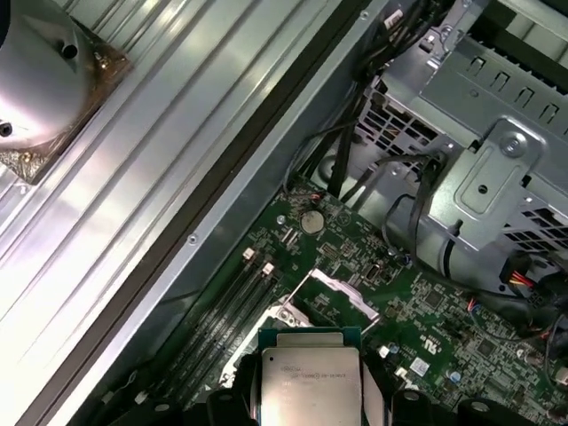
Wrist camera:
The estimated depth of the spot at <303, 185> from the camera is 31.5 cm.
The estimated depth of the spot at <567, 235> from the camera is 24.5 cm.
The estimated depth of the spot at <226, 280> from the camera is 30.6 cm.
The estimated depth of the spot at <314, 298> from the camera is 30.4 cm.
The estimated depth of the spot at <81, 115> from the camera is 34.7 cm.
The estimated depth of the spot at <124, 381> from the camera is 27.8 cm.
